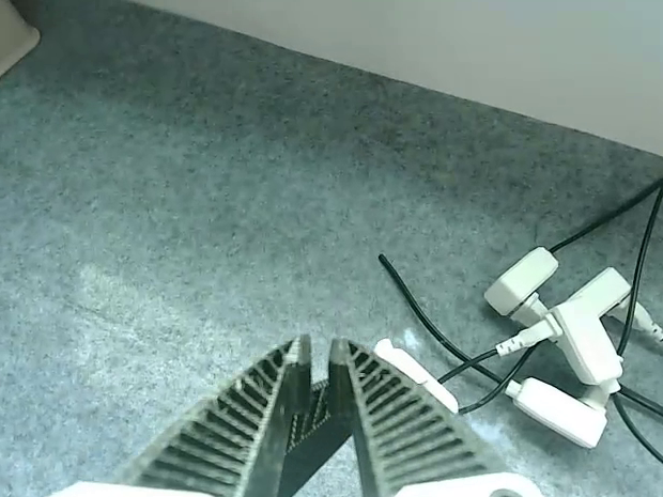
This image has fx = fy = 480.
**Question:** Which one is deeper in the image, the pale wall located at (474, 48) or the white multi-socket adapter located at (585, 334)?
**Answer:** The pale wall.

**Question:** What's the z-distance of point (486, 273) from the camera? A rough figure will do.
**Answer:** 0.35m.

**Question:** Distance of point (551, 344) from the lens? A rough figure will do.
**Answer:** 0.33m.

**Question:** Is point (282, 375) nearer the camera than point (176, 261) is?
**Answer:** Yes.

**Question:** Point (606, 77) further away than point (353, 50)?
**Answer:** No.

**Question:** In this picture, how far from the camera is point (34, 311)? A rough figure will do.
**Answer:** 0.37m.

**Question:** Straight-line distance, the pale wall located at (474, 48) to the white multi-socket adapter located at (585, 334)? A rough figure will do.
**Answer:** 0.23m.

